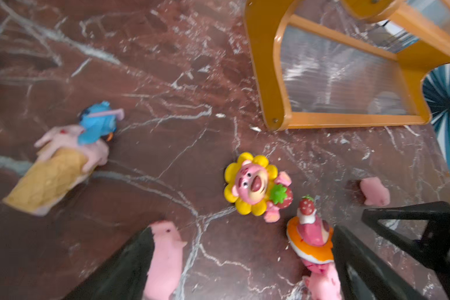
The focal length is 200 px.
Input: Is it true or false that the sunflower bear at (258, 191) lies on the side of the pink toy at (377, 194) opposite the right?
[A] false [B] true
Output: [B] true
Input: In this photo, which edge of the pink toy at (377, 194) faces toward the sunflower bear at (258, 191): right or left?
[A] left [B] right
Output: [A] left
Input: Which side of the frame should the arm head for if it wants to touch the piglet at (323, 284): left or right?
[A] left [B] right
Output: [B] right
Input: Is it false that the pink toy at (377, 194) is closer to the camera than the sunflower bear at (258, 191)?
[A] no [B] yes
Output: [B] yes
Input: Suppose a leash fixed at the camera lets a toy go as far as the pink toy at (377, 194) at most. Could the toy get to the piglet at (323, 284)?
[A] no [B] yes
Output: [B] yes
